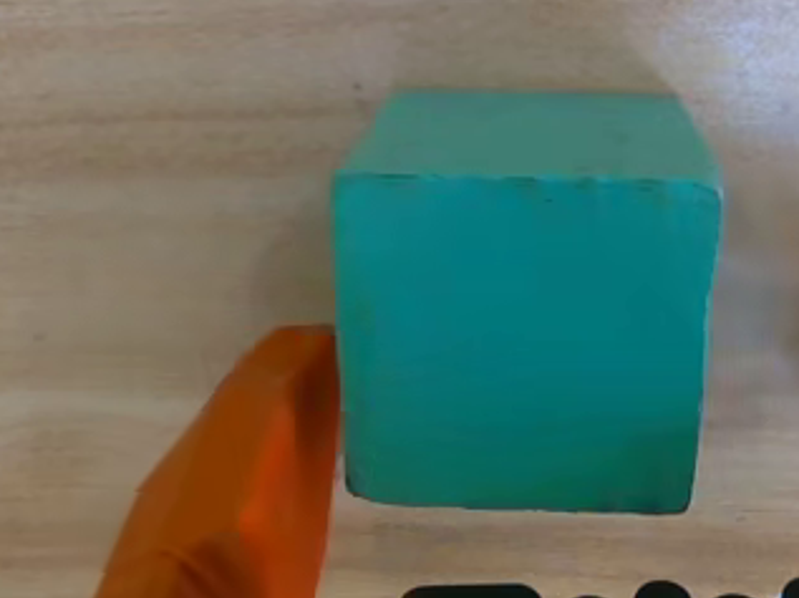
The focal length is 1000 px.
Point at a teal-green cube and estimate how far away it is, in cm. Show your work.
Position in the image: (528, 238)
Edge pixels: (339, 299), (710, 304)
Size in the image = sqrt((710 - 339)^2 + (304 - 299)^2) = 371 px
True size: about 3.9 cm
Distance = focal length * true size / size in the image = 1000 * 3.9 / 371 = 10.5 cm
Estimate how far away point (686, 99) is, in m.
0.137
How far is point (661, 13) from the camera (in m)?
0.132
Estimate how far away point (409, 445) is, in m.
0.112
